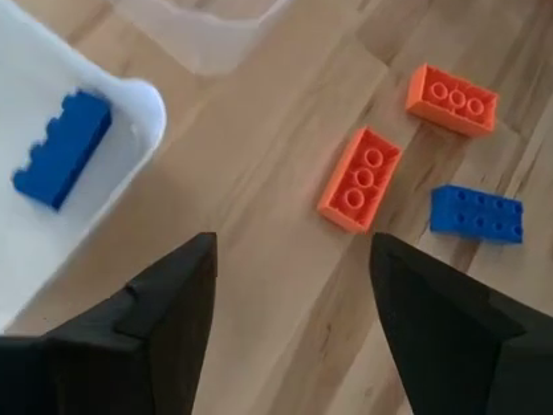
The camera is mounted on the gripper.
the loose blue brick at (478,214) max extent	66 mm
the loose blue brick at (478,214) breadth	34 mm
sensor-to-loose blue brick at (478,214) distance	298 mm
